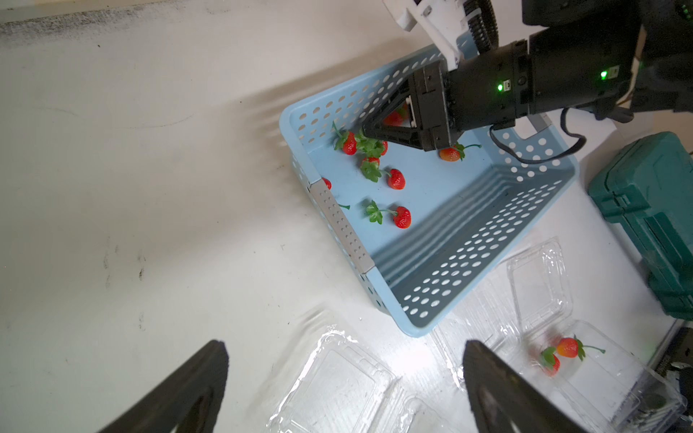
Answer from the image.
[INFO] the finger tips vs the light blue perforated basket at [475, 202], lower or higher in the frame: Lower.
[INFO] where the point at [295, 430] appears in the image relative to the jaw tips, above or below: Below.
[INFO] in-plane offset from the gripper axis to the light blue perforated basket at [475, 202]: Right 18.1 centimetres, then down 5.0 centimetres.
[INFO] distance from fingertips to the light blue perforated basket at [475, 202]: 30.9 centimetres.
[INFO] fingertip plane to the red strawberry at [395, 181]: 22.0 centimetres.
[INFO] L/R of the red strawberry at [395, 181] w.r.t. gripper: Right.
